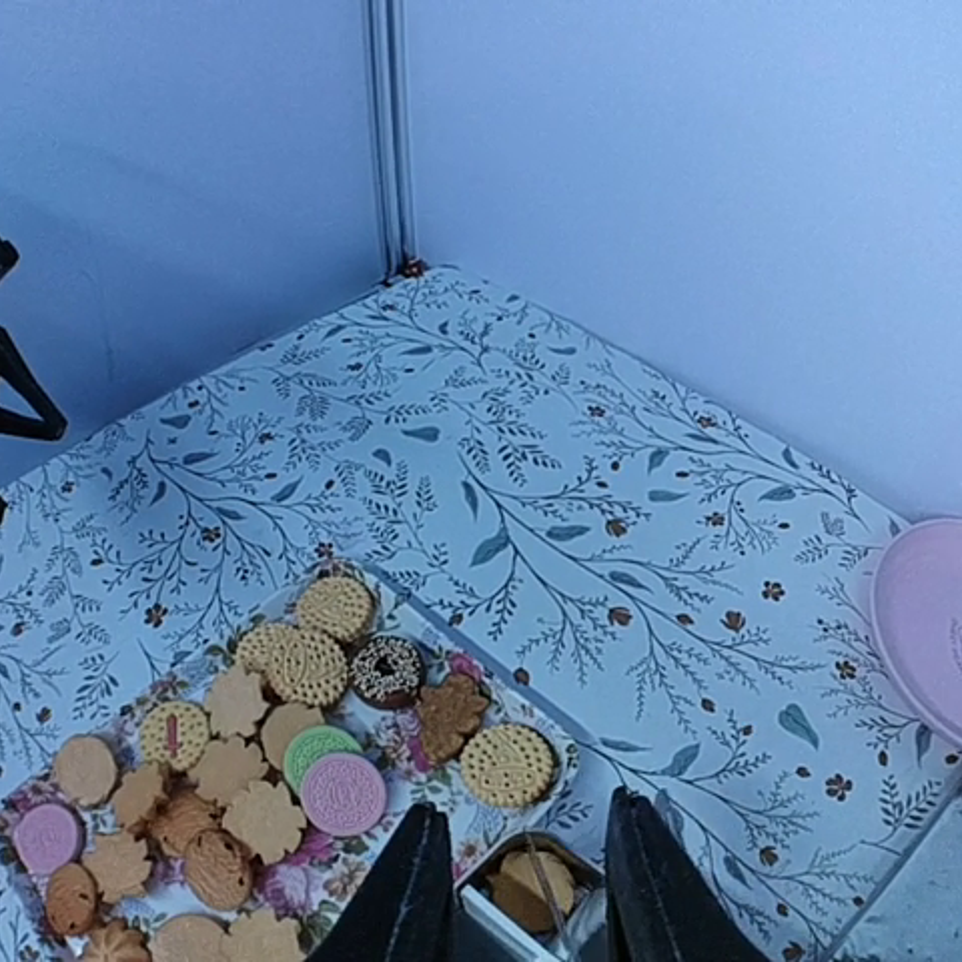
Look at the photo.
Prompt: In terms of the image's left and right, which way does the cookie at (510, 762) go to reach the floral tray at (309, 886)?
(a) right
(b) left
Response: b

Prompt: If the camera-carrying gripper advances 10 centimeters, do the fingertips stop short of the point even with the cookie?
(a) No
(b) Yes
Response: b

